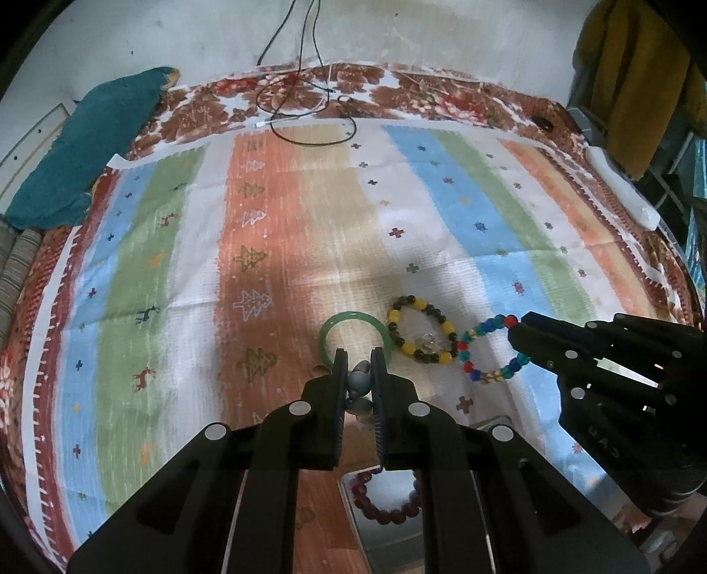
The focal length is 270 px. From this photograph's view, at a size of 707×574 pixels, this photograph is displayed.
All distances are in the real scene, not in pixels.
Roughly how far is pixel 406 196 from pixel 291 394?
1.064ft

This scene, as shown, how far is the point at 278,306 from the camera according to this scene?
0.283m

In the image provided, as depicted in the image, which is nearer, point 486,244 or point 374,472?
point 374,472

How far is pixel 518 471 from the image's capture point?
0.045 m

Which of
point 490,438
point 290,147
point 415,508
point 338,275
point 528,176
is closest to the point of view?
point 490,438

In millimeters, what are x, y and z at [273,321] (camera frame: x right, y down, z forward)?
(-83, 36, 272)

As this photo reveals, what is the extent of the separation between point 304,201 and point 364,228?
100 millimetres

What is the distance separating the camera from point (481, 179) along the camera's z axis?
18.24 inches

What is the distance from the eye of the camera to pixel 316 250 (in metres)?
0.329

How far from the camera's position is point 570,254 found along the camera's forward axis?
0.382 meters

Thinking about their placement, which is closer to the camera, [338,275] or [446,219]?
[338,275]

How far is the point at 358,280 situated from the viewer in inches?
12.27

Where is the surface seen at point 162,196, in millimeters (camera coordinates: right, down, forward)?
(-335, -159, 371)

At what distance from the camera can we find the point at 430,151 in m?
0.498

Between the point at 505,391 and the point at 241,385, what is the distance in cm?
27.2

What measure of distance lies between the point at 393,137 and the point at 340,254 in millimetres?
348

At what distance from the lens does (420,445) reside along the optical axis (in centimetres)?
6.5
